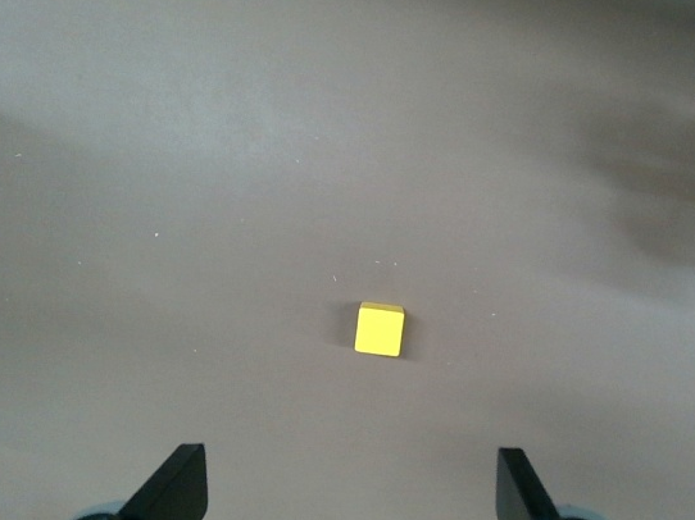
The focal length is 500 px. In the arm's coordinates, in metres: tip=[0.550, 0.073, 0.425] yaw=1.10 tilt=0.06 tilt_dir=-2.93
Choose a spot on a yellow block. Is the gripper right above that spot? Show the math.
Yellow block: at (378, 336)
Spot straight below the gripper: (389, 310)
Gap right in the picture ≈ -0.011 m
Gap up in the picture ≈ -0.026 m
Picture right, in the arm's axes = (cos(yaw), sin(yaw)) = (cos(1.10), sin(1.10)) = (0.454, 0.891)
Picture up, in the arm's axes = (-sin(yaw), cos(yaw)) = (-0.891, 0.454)
Move = gap right × picture right + gap up × picture up = -0.011 × (0.454, 0.891) + (-0.026) × (-0.891, 0.454) = (0.018, -0.022) m
Goal = tip + move = (0.550, 0.073) + (0.018, -0.022) = (0.568, 0.051) m
Length of the move = √(0.018² + (-0.022)²) = 0.028 m
Lined up (within 0.02 m)? 0.028 ≥ 0.02, so no
